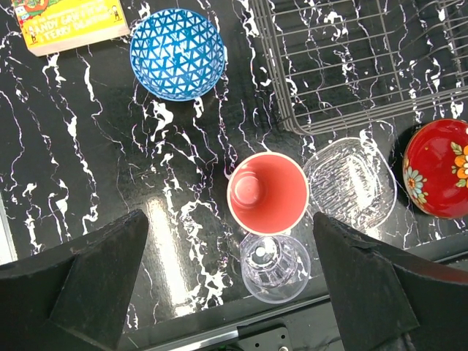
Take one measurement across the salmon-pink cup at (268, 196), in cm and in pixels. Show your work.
Actual size ≈ 8.7 cm
Opposite edges: (268, 152), (268, 235)
Size in the image = 235 - 152 = 83 px
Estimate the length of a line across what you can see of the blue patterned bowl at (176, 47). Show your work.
Actual size ≈ 11.7 cm
Opposite edges: (130, 54), (224, 54)
Size in the image = 224 - 130 = 94 px
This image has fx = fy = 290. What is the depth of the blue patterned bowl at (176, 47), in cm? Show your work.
Distance = focal length × actual size / size in the image = 290 × 11.7 / 94 = 36.1 cm
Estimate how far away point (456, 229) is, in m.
0.465
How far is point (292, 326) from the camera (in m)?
0.429
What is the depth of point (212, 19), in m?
0.421
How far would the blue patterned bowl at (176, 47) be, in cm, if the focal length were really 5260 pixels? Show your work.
Distance = focal length × actual size / size in the image = 5260 × 11.7 / 94 = 654.7 cm
